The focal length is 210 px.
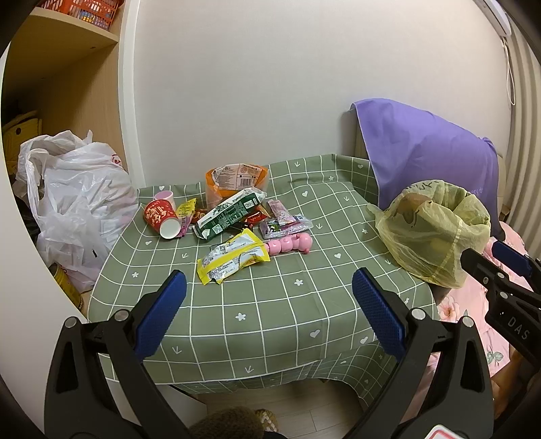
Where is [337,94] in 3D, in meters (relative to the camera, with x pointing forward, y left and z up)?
(0.476, -0.191, 0.336)

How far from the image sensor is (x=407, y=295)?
288 millimetres

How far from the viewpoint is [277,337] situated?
0.247 meters

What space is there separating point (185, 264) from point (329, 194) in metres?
0.362

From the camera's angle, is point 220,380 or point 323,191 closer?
point 220,380

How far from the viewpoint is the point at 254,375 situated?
24.8 cm

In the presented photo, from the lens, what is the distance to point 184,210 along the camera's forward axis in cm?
46.0

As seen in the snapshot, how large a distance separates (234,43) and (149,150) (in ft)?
1.135

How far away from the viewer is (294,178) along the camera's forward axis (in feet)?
1.699

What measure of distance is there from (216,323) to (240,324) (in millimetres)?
33

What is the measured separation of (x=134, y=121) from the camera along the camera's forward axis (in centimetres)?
40.3

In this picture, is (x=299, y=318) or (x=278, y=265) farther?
(x=278, y=265)

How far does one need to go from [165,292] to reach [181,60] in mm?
521

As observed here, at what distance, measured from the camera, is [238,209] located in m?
0.413

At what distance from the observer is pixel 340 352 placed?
27.4 centimetres

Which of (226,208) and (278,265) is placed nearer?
(278,265)

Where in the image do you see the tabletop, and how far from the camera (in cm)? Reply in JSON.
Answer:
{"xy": [271, 321], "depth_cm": 25.9}

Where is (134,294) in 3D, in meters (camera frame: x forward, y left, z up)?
(0.278, 0.222, -0.128)
